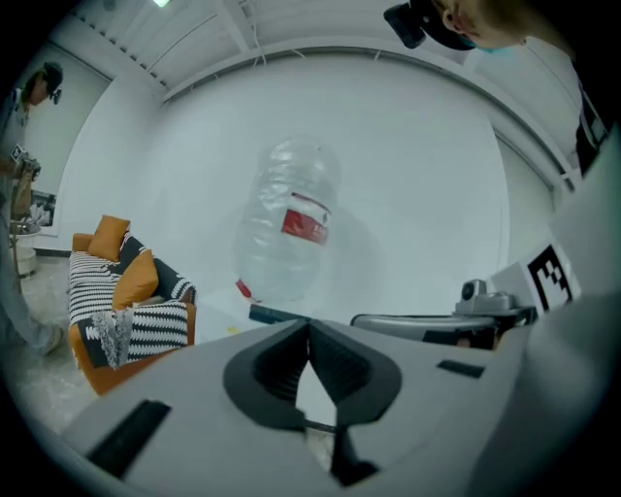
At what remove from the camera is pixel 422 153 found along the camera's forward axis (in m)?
0.536

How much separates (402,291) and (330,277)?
0.306 meters

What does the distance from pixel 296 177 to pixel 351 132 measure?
21.93 inches

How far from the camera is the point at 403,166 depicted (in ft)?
1.821

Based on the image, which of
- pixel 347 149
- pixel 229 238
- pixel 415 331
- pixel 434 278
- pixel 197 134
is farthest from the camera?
pixel 197 134

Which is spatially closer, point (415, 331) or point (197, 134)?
point (415, 331)

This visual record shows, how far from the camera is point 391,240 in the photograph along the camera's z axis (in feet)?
1.810

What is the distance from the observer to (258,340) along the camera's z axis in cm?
7.2

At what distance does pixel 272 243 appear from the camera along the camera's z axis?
0.340m

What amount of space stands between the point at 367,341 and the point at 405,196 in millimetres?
672

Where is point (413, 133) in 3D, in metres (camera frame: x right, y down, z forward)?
(0.543, -0.600, 0.547)

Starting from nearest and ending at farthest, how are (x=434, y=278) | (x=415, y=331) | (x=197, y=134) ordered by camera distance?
(x=415, y=331)
(x=434, y=278)
(x=197, y=134)

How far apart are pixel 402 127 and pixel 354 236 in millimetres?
660

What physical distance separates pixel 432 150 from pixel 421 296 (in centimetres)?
71.1

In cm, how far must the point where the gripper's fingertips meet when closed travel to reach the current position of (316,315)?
52.8

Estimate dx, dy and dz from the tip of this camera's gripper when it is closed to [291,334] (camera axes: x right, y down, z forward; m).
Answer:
(-0.019, 0.001, -0.025)

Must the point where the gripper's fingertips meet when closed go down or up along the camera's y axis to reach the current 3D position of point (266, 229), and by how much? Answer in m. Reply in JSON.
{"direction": "up", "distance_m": 0.099}

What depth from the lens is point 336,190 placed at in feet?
1.453

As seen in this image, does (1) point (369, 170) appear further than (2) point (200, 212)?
No

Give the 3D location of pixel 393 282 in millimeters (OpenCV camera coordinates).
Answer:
(341, 140, 539)

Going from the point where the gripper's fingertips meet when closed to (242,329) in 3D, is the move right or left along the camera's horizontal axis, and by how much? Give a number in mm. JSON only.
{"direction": "left", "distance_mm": 164}

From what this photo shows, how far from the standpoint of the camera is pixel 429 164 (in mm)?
528

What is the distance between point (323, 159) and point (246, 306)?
1.456 feet

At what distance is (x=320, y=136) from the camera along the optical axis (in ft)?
2.122

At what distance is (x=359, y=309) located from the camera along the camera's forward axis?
55.7 cm

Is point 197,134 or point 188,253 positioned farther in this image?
point 197,134

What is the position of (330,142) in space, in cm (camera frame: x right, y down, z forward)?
(10.5, -53.2, 63.3)
